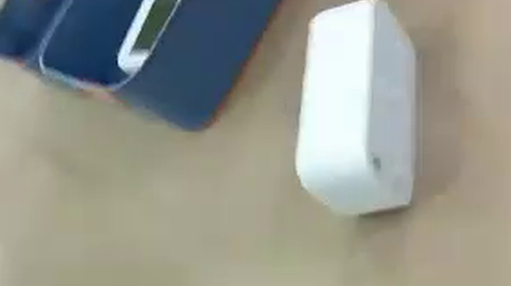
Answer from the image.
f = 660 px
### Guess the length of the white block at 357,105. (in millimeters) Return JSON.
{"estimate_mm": 139}

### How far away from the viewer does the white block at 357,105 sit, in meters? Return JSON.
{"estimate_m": 0.374}

